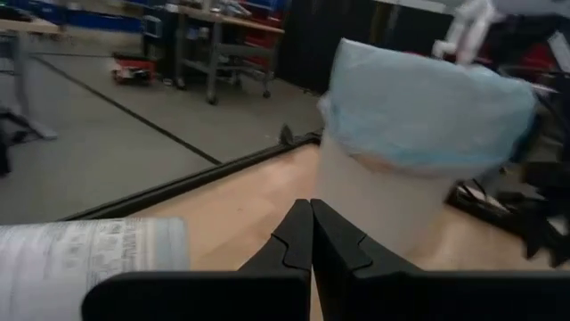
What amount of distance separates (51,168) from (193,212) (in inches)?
73.30

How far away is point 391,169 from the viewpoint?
32.6 centimetres

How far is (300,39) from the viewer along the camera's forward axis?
4762mm

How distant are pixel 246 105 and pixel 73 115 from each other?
74.19 inches

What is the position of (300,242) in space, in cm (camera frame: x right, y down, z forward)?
(0.3, 1.9, 7.1)

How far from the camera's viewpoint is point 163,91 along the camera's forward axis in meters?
3.586

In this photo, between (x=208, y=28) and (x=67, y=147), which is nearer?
(x=67, y=147)

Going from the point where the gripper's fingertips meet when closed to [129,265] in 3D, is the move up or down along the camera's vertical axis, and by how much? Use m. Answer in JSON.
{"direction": "down", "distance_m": 0.059}

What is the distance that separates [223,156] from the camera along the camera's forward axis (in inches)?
94.48

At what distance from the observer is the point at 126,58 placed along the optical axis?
3484 millimetres

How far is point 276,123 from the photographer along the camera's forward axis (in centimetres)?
342.1

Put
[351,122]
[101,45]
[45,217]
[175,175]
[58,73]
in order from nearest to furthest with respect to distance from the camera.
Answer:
[351,122] → [45,217] → [175,175] → [58,73] → [101,45]

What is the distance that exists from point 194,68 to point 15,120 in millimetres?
2200

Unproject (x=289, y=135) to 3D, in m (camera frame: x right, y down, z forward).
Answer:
(0.008, -0.071, 0.758)

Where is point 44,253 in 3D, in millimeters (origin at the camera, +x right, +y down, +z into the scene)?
(-173, 65, 204)

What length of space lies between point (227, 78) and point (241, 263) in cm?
439.9

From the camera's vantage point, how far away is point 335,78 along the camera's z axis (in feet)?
1.160

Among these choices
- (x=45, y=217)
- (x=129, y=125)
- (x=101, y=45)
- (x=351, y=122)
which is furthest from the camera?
(x=101, y=45)

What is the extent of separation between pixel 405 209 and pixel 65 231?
35.8cm

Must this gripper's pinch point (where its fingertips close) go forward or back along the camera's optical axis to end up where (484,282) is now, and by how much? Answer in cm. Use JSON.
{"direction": "back", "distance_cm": 7.4}

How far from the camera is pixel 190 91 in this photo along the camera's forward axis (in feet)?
12.528

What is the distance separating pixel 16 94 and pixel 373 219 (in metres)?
2.761

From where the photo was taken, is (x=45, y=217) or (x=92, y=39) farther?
(x=92, y=39)

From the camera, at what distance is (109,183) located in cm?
176.0

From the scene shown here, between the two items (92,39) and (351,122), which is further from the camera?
(92,39)

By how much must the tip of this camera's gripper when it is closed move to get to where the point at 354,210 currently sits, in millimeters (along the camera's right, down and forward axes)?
(77, 43, 264)

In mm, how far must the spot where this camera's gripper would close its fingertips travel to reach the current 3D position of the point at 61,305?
203
